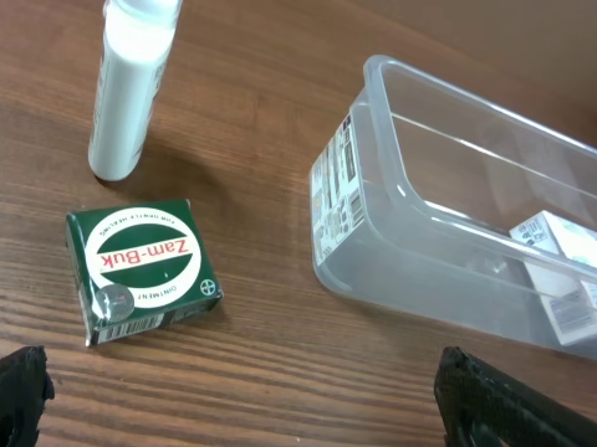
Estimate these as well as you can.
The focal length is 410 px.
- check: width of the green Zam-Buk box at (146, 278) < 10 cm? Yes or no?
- yes
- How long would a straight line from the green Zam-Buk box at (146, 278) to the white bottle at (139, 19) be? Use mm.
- distance from the green Zam-Buk box at (146, 278) to the white bottle at (139, 19) is roughly 116 mm
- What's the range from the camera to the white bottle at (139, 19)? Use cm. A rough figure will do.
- Measured from the camera, the white bottle at (139, 19) is 18 cm away.
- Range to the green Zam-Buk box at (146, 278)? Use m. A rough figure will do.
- From the lens, the green Zam-Buk box at (146, 278) is about 0.19 m away.
